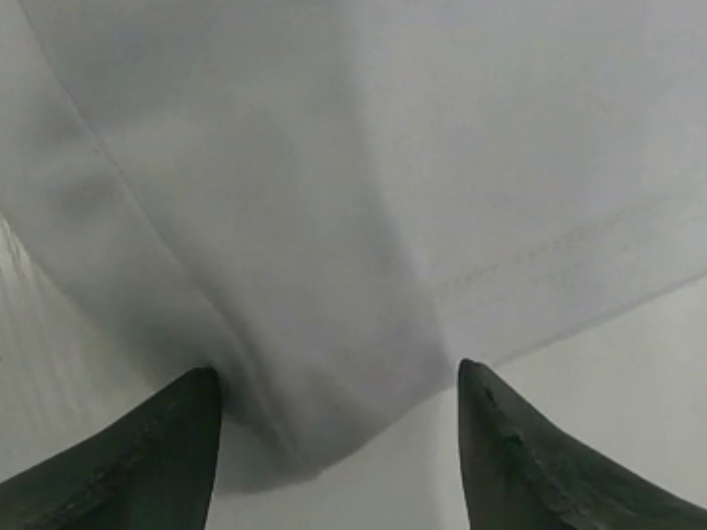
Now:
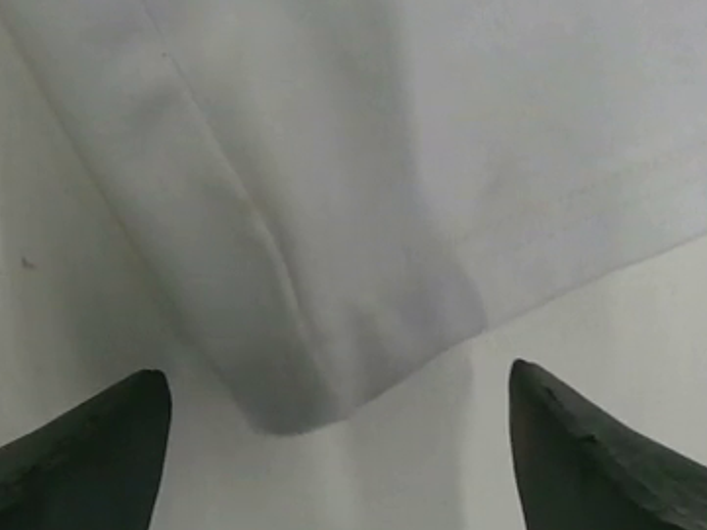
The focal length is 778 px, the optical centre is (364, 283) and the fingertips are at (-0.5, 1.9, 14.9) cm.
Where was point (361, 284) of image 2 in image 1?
[318, 351]
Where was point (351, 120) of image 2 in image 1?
[294, 198]
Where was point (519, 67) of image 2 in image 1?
[462, 141]
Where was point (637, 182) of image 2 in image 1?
[589, 244]
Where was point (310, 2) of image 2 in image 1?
[246, 94]
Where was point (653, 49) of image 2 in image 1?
[595, 118]
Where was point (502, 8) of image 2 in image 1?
[440, 89]
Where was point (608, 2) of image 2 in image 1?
[546, 77]
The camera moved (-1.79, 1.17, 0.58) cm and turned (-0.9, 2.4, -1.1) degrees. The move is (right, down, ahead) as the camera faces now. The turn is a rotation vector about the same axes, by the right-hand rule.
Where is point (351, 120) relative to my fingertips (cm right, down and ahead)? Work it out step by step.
Match in image 1: (294, 198)
Lens distortion: small
Without the rotation = (294, 198) rotated by (0.9, -2.4, 1.1) degrees = (263, 184)
Parallax in x = 263 - 351 = -88 px
Pixels from centre = 263 - 364 = -101 px
Depth = (focal length * move right - pixels from centre * move ahead) / parallax = (778 * (-1.79) - (-101) * 0.58) / (-88) = (-1392.62 - (-58.58)) / (-88) = -1334.04 / (-88) = 15.2 cm
Right of the camera = (x - centre x) * depth / focal length = (351 - 364) * 15.2 / 778 = -0.3 cm
Down from the camera = (y - centre y) * depth / focal length = (120 - 283) * 15.2 / 778 = -3.2 cm
From the fingertips = (right, down, depth) - fingertips = (-0.3, -3.2, 15.2) - (-0.5, 1.9, 14.9) = (0.2, -5.1, 0.3) cm
Between the fingers? no
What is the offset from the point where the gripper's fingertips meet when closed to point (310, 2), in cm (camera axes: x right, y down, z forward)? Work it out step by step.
Match in image 1: (246, 94)
Lens distortion: small
Without the rotation = (246, 94) rotated by (0.9, -2.4, 1.1) degrees = (216, 77)
Parallax in x = 216 - 310 = -94 px
Pixels from centre = 216 - 364 = -148 px
Depth = (focal length * move right - pixels from centre * move ahead) / parallax = (778 * (-1.79) - (-148) * 0.58) / (-94) = (-1392.62 - (-85.84)) / (-94) = -1306.78 / (-94) = 13.9 cm
Right of the camera = (x - centre x) * depth / focal length = (310 - 364) * 13.9 / 778 = -1.0 cm
Down from the camera = (y - centre y) * depth / focal length = (2 - 283) * 13.9 / 778 = -5.0 cm
From the fingertips = (right, down, depth) - fingertips = (-1.0, -5.0, 13.9) - (-0.5, 1.9, 14.9) = (-0.5, -6.9, -1.0) cm
Between the fingers? no
